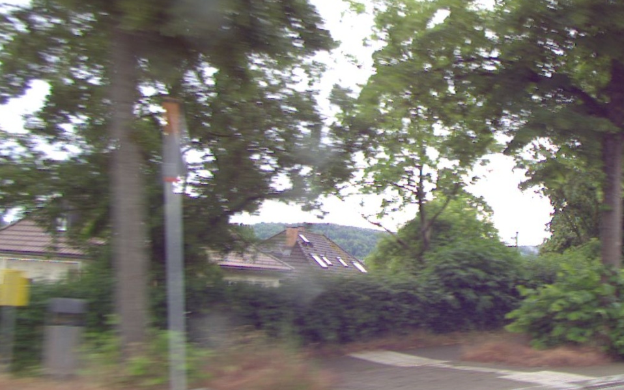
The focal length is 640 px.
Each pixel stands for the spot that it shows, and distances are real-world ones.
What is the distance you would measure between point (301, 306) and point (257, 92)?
3818 mm

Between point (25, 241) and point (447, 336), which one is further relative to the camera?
point (25, 241)

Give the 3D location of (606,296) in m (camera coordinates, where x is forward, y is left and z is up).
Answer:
(10.15, -4.94, -1.62)

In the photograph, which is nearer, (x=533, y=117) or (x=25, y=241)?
(x=533, y=117)

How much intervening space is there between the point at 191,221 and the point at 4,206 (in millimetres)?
4779

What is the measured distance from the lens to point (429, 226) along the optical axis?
59.5 ft

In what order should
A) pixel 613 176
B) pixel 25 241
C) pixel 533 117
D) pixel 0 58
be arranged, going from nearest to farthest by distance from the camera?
pixel 533 117 → pixel 613 176 → pixel 0 58 → pixel 25 241

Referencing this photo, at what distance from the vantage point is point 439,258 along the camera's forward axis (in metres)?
14.2

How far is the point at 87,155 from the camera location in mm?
12772

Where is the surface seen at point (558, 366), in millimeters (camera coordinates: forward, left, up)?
(7865, -3199, -2139)

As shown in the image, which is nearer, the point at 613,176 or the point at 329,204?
the point at 613,176

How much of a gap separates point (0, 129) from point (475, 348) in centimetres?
986

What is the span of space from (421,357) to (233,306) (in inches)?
138

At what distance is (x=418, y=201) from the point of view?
17909 mm

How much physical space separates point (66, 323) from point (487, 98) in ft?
23.9

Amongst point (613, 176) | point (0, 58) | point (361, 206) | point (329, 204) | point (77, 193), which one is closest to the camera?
point (613, 176)

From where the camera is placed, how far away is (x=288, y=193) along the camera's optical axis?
12938 millimetres

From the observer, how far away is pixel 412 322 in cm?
1323

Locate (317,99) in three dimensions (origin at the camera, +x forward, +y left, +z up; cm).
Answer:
(1363, -16, 190)

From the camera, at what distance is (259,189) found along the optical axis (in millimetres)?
12189

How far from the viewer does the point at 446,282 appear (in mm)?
13663

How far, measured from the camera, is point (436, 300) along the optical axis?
44.4 feet

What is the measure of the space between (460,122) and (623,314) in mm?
5396
